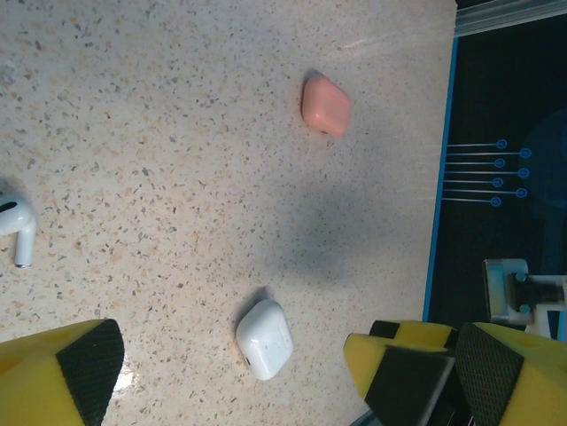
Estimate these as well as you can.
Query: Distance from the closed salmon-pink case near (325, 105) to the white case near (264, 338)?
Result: 0.195 metres
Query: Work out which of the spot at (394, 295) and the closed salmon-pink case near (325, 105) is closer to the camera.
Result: the closed salmon-pink case near (325, 105)
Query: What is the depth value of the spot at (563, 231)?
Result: 0.579 metres
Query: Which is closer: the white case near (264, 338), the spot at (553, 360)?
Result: the spot at (553, 360)
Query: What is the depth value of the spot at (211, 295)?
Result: 0.238 metres
